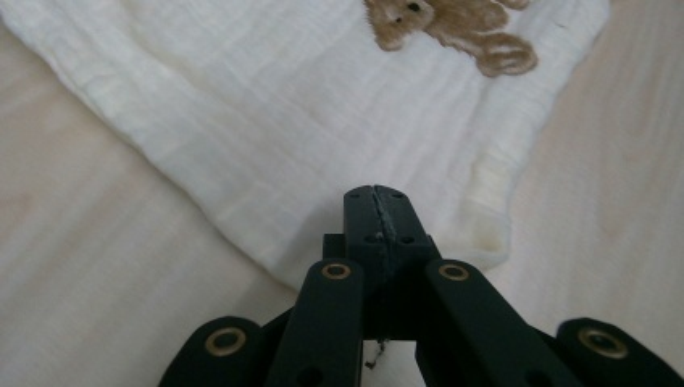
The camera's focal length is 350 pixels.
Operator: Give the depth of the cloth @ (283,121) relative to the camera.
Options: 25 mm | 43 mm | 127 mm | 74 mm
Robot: 127 mm
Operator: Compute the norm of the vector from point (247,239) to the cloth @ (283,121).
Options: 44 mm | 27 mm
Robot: 44 mm
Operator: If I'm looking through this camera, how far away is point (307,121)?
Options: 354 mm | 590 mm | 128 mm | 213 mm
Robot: 128 mm
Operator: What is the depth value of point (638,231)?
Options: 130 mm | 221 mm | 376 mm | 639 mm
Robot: 130 mm
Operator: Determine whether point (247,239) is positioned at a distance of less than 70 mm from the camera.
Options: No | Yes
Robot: No
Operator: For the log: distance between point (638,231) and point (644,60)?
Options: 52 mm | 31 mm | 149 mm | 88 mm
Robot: 88 mm
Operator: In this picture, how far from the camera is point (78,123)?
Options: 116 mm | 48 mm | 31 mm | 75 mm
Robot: 116 mm
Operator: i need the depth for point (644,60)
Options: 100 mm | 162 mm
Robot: 162 mm
